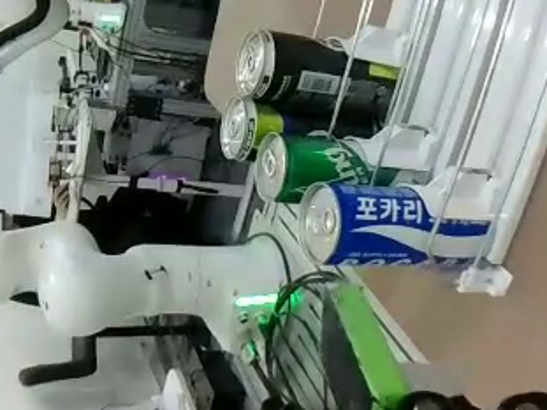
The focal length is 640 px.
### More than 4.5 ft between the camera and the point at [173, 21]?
yes

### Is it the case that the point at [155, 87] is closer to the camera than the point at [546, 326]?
no

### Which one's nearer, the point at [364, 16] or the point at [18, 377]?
point at [364, 16]

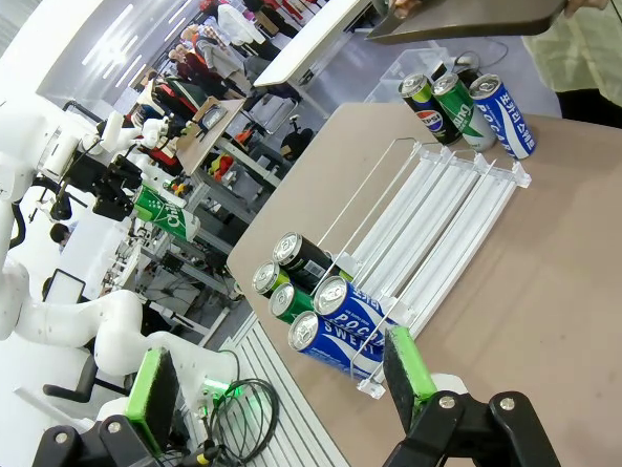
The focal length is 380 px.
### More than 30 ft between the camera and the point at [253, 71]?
no

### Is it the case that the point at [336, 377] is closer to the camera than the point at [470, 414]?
no

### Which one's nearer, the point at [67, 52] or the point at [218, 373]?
point at [218, 373]

